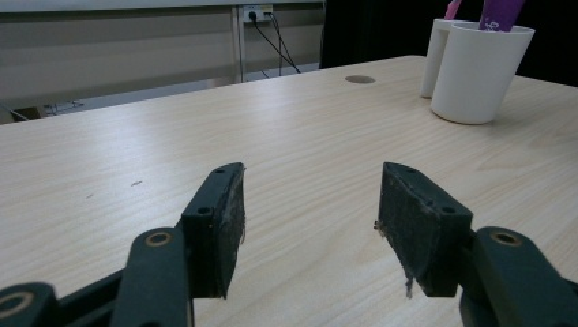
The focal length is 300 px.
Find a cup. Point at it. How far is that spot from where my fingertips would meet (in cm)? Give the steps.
Where the fingertips would meet: pixel (313, 183), depth ≈ 11.4 cm
Cup: pixel (475, 56), depth ≈ 29.4 cm
Ahead = object depth - fingertip depth = 29.4 - 11.4 = 18.0 cm
Right of the fingertips ≈ 17.7 cm
Down from the fingertips ≈ -11.5 cm
Distance = √(ahead² + right² + down²) = √(18.0² + 17.7² + (-11.5)²) = 27.7 cm
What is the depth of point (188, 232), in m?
0.071
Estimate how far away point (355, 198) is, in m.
0.220
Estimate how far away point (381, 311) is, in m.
0.145
